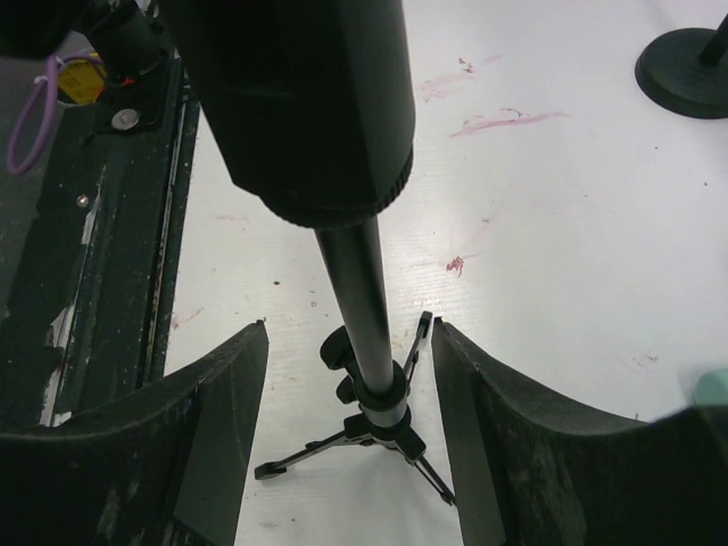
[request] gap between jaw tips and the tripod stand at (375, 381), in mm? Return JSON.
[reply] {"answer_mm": 23}
